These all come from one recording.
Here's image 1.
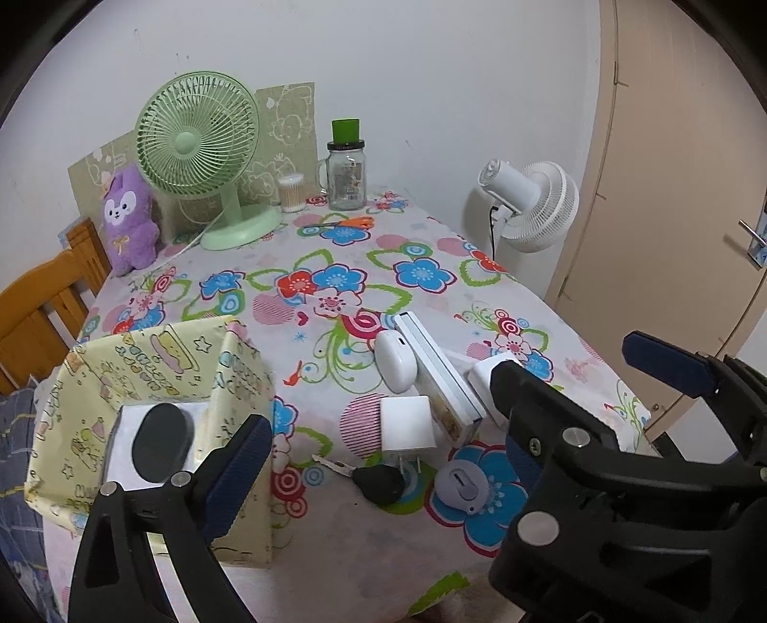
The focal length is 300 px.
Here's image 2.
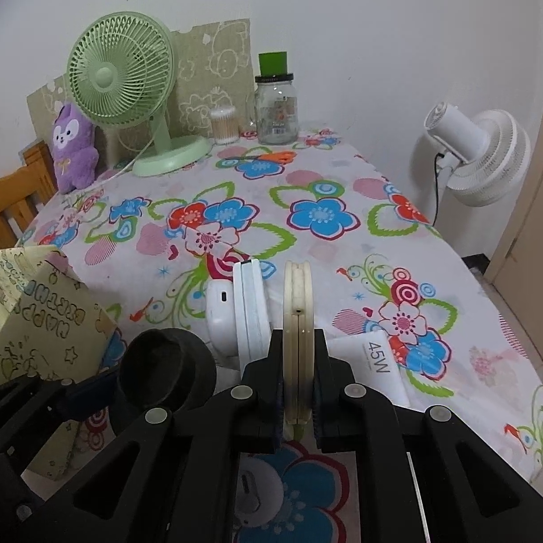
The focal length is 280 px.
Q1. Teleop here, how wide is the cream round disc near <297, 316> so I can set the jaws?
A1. 1 cm

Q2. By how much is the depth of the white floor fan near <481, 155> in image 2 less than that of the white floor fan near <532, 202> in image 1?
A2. 15 cm

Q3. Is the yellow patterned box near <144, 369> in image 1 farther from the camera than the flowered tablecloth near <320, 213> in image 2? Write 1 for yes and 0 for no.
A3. 0

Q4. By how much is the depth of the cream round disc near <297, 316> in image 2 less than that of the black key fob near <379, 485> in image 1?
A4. 10 cm

